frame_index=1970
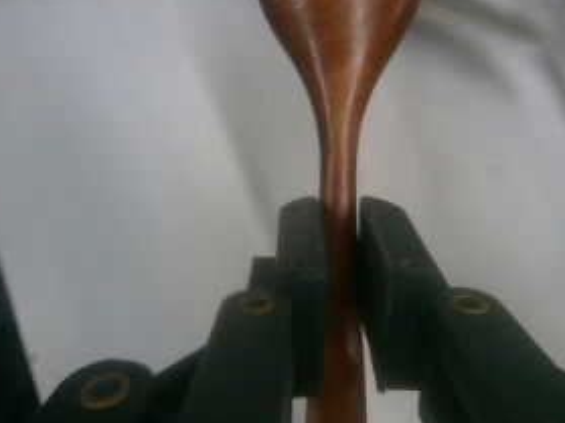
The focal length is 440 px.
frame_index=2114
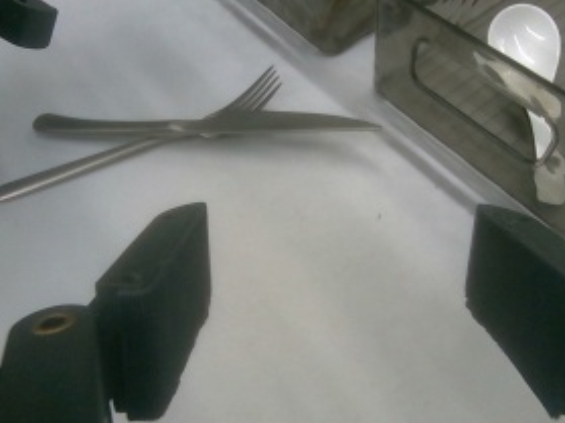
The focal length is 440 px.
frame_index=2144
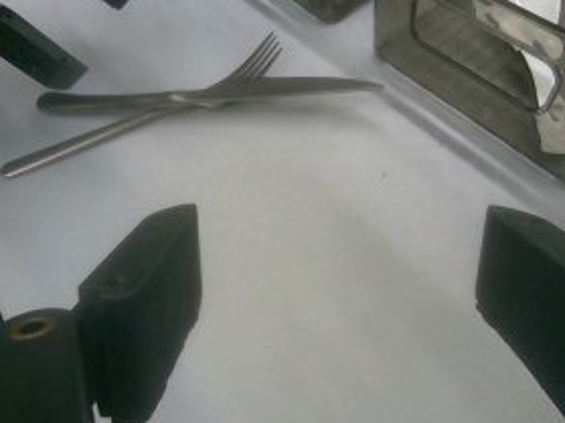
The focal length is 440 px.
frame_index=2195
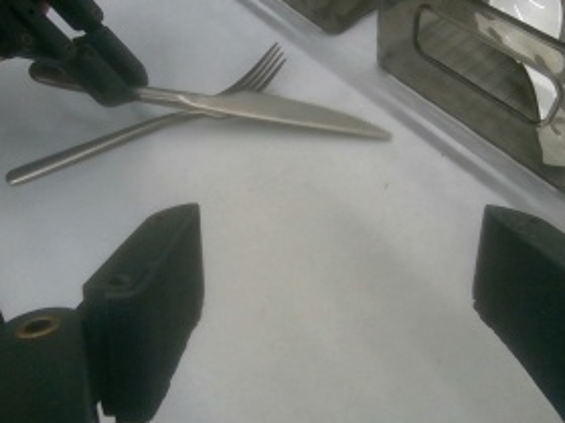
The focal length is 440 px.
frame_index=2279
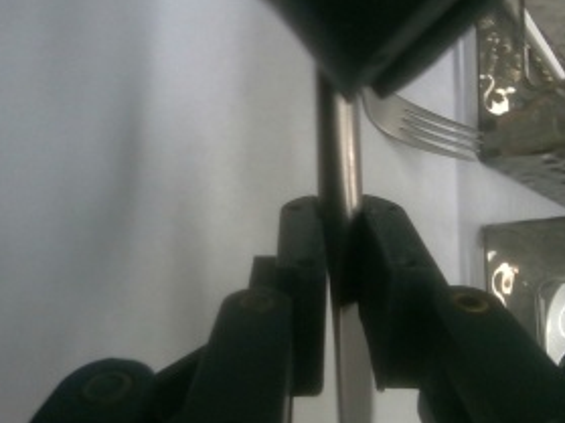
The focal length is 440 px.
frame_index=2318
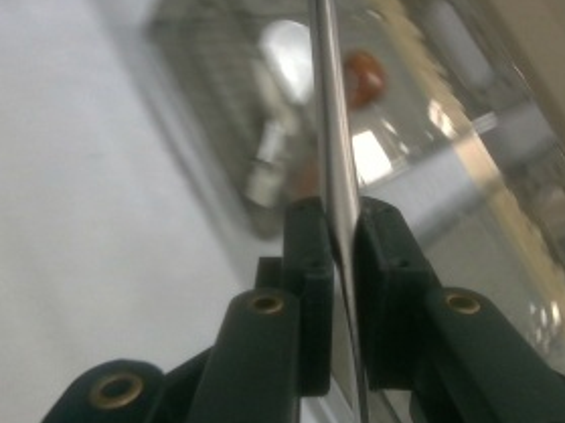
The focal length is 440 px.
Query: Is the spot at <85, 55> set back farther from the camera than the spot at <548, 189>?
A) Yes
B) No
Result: B
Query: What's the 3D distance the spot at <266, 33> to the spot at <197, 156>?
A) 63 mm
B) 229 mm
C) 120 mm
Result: C
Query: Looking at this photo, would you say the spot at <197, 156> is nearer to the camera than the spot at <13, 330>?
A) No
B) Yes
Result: A
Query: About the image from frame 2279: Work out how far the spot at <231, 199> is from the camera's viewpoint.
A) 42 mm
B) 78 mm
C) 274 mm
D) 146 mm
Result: D
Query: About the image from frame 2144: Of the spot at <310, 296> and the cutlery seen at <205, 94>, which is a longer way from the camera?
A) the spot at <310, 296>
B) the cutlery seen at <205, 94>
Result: B
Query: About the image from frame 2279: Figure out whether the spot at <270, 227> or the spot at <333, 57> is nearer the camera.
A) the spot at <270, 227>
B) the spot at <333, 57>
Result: B
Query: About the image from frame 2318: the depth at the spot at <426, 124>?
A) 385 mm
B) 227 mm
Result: A
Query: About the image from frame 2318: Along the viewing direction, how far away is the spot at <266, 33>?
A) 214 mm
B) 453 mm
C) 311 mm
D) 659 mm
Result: C
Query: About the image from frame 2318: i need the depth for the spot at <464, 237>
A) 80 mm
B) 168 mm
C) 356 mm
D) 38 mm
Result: C
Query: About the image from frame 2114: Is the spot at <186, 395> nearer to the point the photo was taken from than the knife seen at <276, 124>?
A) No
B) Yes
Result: B
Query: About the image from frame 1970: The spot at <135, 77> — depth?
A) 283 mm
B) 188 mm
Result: B
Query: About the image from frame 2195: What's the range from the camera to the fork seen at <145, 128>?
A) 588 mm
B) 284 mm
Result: B
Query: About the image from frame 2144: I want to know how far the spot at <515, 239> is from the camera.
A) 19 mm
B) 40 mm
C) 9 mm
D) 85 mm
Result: D
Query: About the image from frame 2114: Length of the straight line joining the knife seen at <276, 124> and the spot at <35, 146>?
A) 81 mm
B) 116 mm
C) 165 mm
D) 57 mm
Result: C
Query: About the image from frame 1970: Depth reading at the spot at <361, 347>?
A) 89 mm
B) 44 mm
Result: A
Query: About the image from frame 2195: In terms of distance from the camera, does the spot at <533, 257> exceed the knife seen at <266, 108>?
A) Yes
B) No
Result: B
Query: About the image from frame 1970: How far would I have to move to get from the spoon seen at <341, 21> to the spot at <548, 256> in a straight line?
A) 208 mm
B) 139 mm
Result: B
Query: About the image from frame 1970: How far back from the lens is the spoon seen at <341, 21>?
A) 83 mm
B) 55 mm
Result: A
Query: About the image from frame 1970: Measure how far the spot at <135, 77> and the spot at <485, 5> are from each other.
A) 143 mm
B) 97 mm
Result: A
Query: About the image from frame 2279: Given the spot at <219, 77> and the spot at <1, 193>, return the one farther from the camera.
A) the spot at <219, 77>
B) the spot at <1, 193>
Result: A
